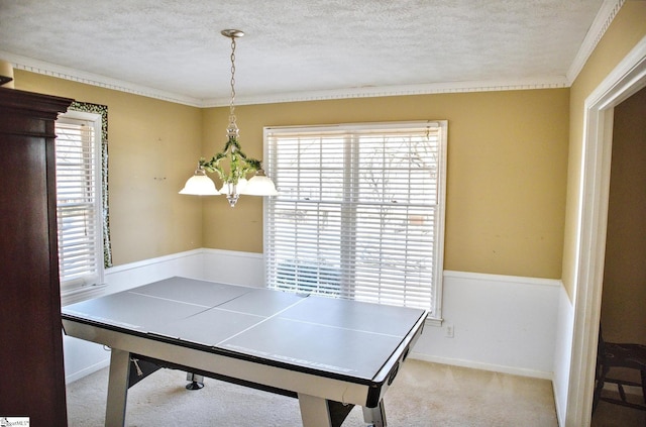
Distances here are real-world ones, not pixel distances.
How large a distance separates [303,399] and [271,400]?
4.36 ft

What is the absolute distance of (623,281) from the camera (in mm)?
3314

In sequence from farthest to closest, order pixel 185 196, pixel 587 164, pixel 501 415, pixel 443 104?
pixel 185 196, pixel 443 104, pixel 501 415, pixel 587 164

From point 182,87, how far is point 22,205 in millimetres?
3185

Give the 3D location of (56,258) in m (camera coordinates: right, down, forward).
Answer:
(-0.82, 0.14, 1.34)

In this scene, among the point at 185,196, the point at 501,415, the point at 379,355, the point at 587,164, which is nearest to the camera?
the point at 379,355

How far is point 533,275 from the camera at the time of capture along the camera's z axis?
3.69 m

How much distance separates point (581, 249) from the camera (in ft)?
8.63

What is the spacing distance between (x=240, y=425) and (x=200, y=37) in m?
2.55

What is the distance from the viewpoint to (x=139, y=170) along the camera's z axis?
4.16m

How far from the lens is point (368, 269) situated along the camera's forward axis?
422 centimetres

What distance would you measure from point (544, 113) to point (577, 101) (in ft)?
1.62

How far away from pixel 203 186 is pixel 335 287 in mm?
2015

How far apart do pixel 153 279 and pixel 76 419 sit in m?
1.54

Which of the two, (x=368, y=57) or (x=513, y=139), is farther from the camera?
(x=513, y=139)

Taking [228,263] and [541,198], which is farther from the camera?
[228,263]

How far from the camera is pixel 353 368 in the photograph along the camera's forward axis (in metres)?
2.02

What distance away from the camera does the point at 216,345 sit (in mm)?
2273

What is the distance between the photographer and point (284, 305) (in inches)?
118

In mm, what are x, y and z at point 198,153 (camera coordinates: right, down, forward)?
(-1395, -667, 4895)

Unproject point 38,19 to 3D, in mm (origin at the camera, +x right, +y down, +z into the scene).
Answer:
(-1529, -1043, 2354)

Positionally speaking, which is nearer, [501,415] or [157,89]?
[501,415]

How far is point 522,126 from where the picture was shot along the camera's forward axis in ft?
12.0
